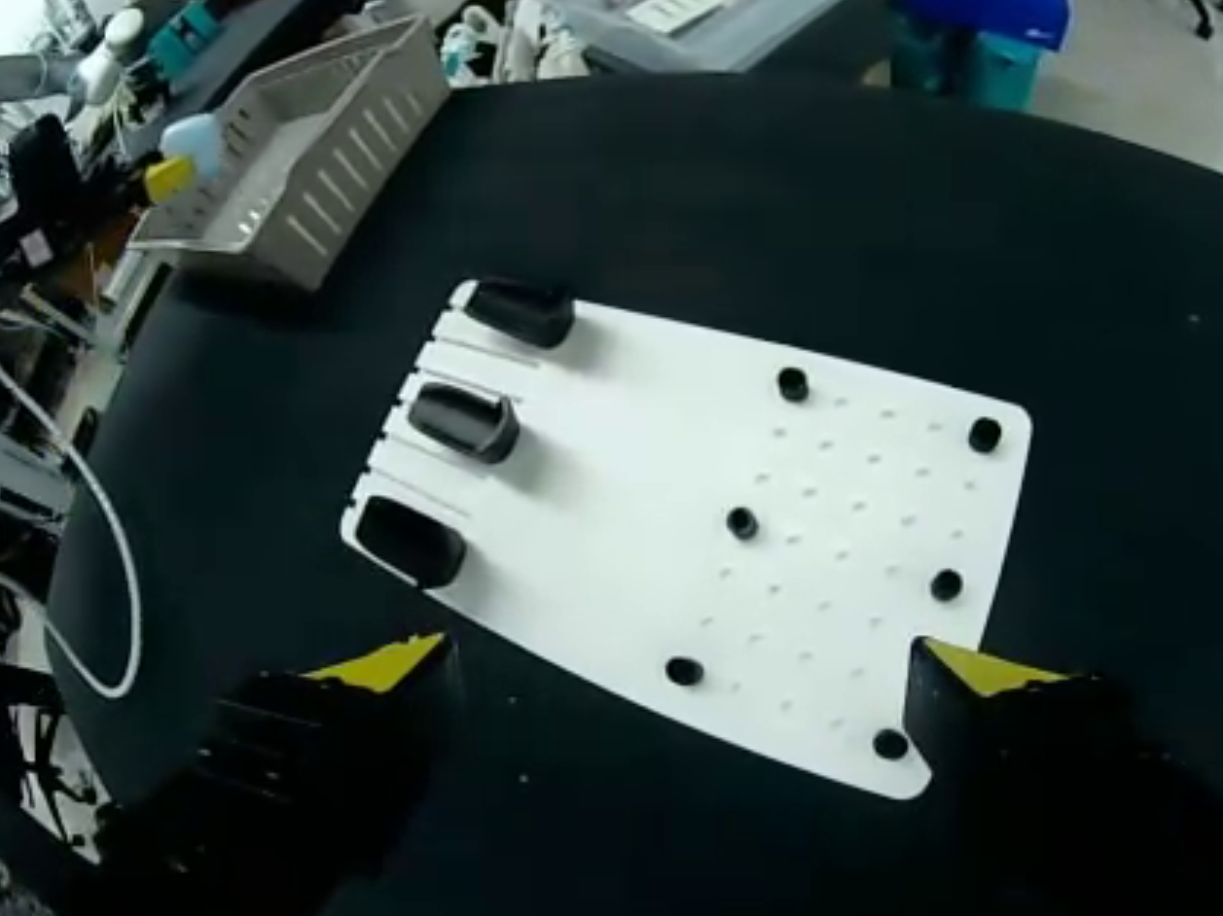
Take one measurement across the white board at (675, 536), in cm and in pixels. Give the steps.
Actual span ≈ 15.6 cm
Opposite edges: (623, 695), (741, 340)
Span in the image = √((741 − 623)² + (695 − 340)²) = 374 px
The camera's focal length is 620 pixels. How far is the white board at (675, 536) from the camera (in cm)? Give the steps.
Depth = focal length × actual span / span in the image = 620 × 15.6 / 374 = 25.9 cm
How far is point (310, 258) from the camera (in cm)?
37.3
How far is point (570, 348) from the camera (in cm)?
29.0
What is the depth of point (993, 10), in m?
0.856
